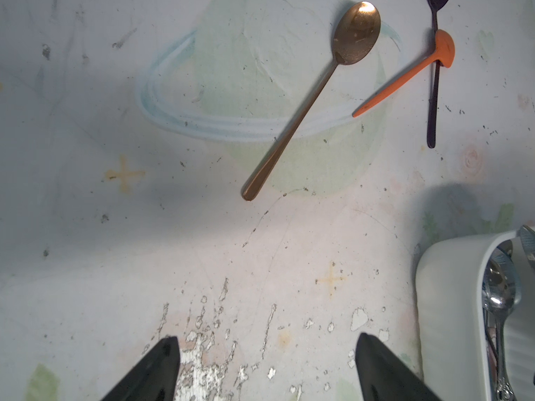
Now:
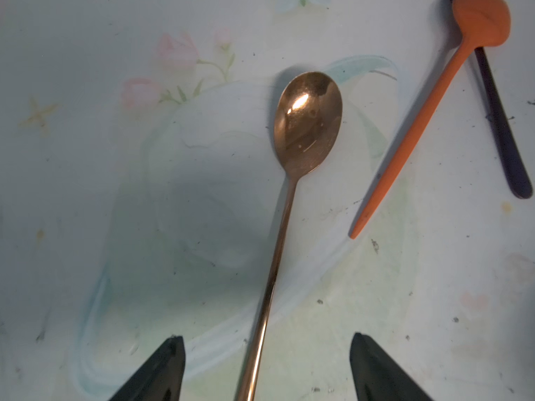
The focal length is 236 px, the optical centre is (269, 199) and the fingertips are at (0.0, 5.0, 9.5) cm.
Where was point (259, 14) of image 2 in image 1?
out of view
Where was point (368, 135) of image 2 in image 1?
[378, 69]
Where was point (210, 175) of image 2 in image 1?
[288, 25]
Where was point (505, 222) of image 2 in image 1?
[419, 154]
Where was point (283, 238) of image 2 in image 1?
[319, 92]
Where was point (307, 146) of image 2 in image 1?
[359, 38]
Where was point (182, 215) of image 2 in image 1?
[262, 36]
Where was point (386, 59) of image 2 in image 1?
[399, 37]
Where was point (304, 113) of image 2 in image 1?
[367, 17]
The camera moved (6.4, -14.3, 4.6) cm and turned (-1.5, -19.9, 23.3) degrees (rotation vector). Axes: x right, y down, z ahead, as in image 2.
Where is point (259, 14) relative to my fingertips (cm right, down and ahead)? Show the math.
Same point in image 1: out of view, so can't triangulate
Depth by eye ≈ 16.0 cm
Right of the camera ≈ -0.7 cm
Down from the camera ≈ -11.8 cm
From the fingertips = (right, down, depth) − fingertips = (-0.7, -11.8, 16.0) − (0.0, 5.0, 9.5) = (-0.7, -16.8, 6.5) cm
Would the fingertips close on that exact spot? no
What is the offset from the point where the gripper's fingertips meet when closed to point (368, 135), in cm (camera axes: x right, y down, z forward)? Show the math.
Same point in image 1: (378, 69)
Lens distortion: small
Corrected for the turn = (378, 69) rotated by (1.5, 19.9, -23.3) degrees = (417, -27)
Shift in y = -27 − 135 = -162 px
Pixels from centre = -27 − 199 = -226 px
Depth = (focal length × move down − pixels from centre × move ahead) ÷ shift = (236 × (-14.3) − (-226) × 4.6) ÷ (-162) = (-3374.8 − (-1039.6)) ÷ (-162) = -2335.2 ÷ (-162) = 14.4 cm
Right of the camera ≈ 6.0 cm
Down from the camera ≈ -3.7 cm
From the fingertips = (right, down, depth) − fingertips = (6.0, -3.7, 14.4) − (0.0, 5.0, 9.5) = (6.0, -8.7, 4.9) cm
Would the fingertips close on that exact spot? no
